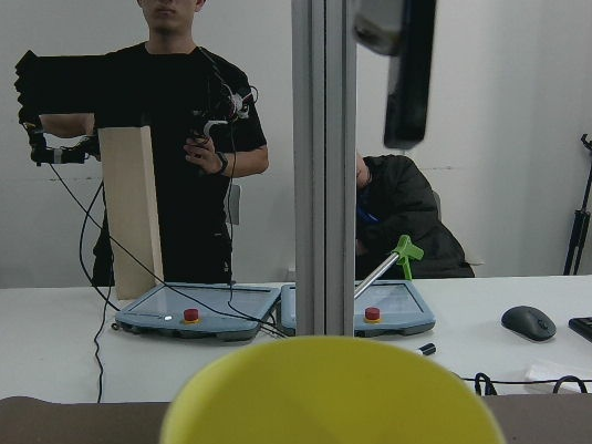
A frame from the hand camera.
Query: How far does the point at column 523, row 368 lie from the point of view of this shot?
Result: 86 cm
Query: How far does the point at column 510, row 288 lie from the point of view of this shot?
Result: 123 cm
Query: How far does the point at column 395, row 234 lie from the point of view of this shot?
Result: 177 cm
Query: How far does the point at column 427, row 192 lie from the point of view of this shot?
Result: 183 cm
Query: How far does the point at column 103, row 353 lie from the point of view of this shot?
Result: 94 cm
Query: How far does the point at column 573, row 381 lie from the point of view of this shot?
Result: 70 cm
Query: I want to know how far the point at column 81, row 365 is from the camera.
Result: 90 cm
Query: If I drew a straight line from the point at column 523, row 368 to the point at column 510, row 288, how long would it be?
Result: 40 cm
